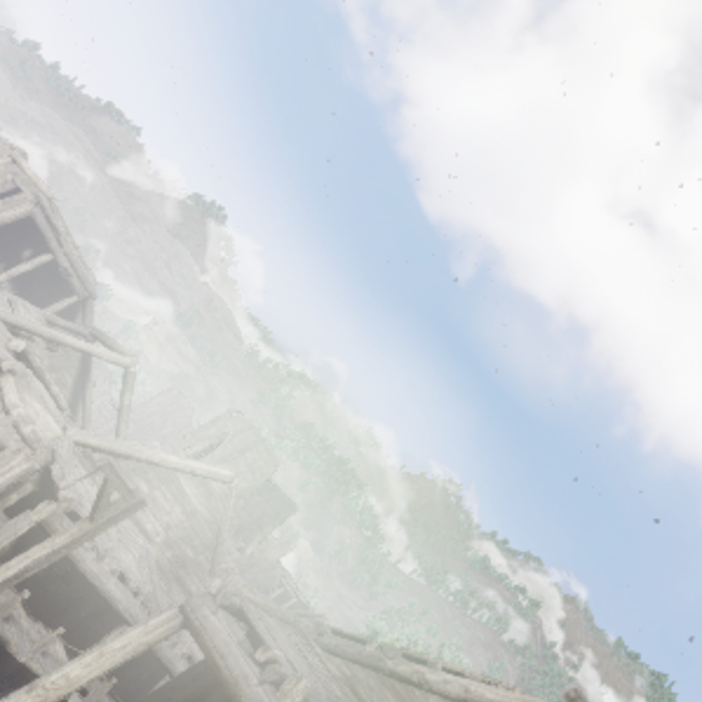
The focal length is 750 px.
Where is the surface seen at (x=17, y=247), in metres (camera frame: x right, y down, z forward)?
(-15.12, -4.76, 38.49)

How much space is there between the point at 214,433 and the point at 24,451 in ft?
78.2

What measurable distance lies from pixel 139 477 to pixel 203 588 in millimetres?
4886

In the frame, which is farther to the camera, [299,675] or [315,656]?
[315,656]

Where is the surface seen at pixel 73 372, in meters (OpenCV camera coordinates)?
(-11.57, 0.99, 35.02)

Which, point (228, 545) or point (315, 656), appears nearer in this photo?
point (315, 656)

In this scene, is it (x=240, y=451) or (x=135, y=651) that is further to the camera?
(x=240, y=451)

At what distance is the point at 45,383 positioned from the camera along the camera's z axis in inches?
1020

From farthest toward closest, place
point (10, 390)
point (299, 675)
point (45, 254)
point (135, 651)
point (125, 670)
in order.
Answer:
point (45, 254), point (125, 670), point (10, 390), point (135, 651), point (299, 675)

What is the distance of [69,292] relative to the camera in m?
40.1

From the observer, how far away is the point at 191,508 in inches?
924

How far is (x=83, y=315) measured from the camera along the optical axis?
40816 mm

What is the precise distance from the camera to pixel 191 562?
79.4 ft

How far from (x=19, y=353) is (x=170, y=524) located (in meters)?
6.61

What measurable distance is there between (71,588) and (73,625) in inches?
60.4

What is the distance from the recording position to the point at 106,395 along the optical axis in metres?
63.7

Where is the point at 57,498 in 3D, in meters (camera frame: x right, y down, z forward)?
(-6.50, 3.43, 18.52)

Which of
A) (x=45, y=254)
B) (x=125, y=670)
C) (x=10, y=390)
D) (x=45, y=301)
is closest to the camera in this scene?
(x=10, y=390)

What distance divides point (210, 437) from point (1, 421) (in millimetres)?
22008

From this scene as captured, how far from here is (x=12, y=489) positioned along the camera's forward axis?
20.2 metres

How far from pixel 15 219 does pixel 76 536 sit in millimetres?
25830

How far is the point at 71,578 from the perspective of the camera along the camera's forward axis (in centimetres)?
2199

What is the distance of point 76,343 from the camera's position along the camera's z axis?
96.9 feet
